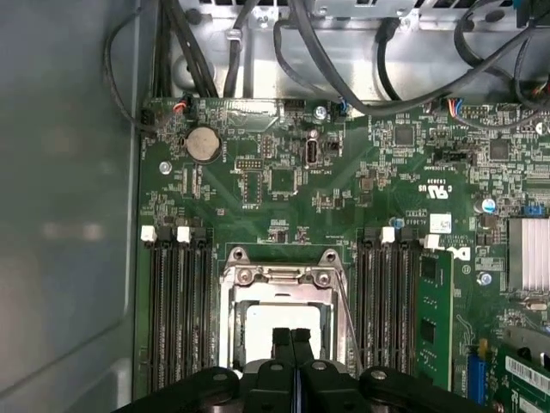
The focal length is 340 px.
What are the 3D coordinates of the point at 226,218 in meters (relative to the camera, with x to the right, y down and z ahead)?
(-0.028, 0.005, 0.208)

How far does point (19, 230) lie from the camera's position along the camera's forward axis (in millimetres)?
118

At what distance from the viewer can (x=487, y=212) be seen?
198mm

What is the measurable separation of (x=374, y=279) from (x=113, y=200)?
0.510 feet

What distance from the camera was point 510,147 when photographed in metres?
0.206

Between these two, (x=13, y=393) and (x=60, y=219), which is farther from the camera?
(x=60, y=219)

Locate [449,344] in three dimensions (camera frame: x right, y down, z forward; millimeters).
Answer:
(89, 67, 170)

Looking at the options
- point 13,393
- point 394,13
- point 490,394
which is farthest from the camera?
point 490,394

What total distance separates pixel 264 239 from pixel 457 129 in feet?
0.447

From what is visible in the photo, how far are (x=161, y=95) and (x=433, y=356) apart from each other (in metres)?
0.226

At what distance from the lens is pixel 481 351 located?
0.195 meters

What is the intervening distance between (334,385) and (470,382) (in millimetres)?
151

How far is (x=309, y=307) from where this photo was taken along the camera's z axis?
198 mm

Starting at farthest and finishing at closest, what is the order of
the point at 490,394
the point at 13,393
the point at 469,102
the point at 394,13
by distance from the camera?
the point at 469,102 → the point at 490,394 → the point at 394,13 → the point at 13,393

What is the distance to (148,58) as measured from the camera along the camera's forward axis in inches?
8.62

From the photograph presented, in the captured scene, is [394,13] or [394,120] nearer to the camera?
[394,13]

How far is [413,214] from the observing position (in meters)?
0.206

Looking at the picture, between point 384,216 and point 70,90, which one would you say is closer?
point 70,90

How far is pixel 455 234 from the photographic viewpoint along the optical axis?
0.673ft

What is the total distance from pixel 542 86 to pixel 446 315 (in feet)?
0.497

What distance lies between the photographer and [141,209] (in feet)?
0.687

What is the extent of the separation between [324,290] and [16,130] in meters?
0.162

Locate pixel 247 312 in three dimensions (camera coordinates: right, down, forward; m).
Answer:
(-0.015, 0.059, 0.198)
